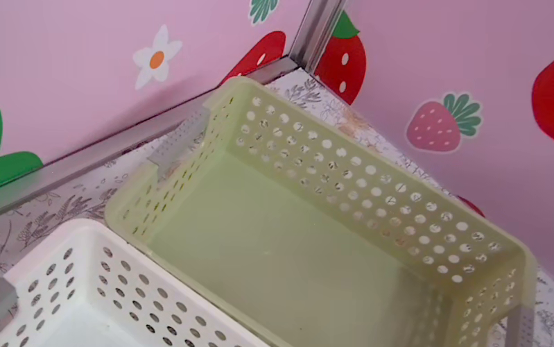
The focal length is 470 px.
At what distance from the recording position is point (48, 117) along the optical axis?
15.37 inches

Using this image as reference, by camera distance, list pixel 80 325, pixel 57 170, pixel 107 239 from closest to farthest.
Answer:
pixel 107 239 < pixel 80 325 < pixel 57 170

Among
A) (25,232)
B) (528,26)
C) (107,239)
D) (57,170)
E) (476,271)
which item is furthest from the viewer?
(528,26)

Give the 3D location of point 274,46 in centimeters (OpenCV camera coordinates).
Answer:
(-1.1, -15.3, 64.3)

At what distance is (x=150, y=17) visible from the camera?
423mm

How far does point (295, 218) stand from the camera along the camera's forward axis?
461 mm

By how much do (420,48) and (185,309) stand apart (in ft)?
1.489

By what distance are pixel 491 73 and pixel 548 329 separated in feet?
0.855

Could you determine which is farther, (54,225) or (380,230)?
(380,230)

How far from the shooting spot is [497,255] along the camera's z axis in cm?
43.1

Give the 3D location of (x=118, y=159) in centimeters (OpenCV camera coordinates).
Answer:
(-15.7, -1.1, 43.7)

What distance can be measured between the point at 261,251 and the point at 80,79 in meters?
0.216

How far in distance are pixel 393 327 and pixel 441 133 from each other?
294 mm

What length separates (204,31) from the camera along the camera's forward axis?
50.1 centimetres

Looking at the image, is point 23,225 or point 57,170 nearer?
point 23,225

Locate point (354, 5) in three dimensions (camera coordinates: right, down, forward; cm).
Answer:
(9.2, -19.7, 64.7)

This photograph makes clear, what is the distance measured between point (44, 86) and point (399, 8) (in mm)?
429

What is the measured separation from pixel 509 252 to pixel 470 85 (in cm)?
23.1

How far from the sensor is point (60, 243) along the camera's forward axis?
26.5 centimetres

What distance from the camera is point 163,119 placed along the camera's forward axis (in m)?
0.509

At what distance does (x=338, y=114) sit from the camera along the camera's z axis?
1.985 ft

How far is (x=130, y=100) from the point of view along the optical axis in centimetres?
47.0
